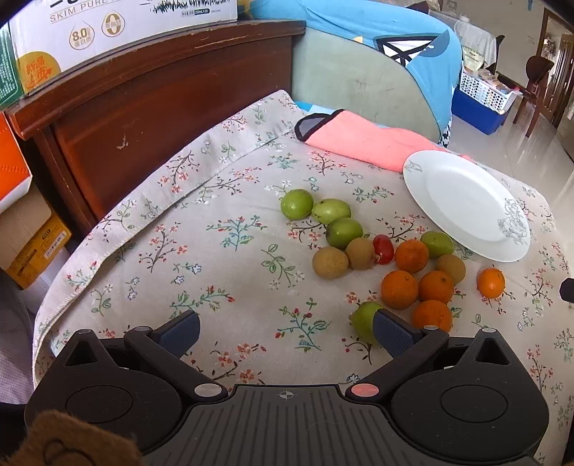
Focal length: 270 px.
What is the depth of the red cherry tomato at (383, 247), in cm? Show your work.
Real size: about 2.7 cm
Endpoints: (381, 234), (386, 264)
Apparent size = sqrt((386 - 381)^2 + (264 - 234)^2) = 30 px
Distance = focal length * real size / apparent size = 270 * 2.7 / 30 = 24.3 cm
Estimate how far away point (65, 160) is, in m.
0.187
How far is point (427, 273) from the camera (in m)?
0.208
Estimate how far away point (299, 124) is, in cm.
41.8
